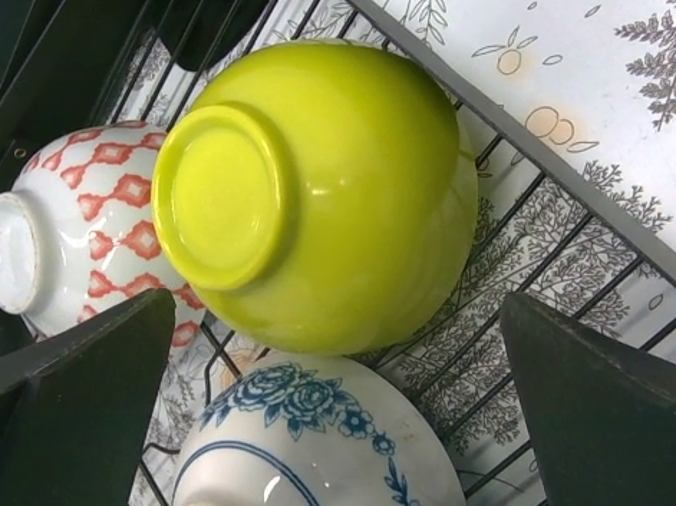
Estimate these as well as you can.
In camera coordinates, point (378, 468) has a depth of 17.0 centimeters.
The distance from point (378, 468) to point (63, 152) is 17.1 centimeters.
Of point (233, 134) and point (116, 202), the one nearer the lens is point (233, 134).
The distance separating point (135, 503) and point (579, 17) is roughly 33.6 centimeters.
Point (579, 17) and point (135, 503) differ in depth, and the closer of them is point (579, 17).
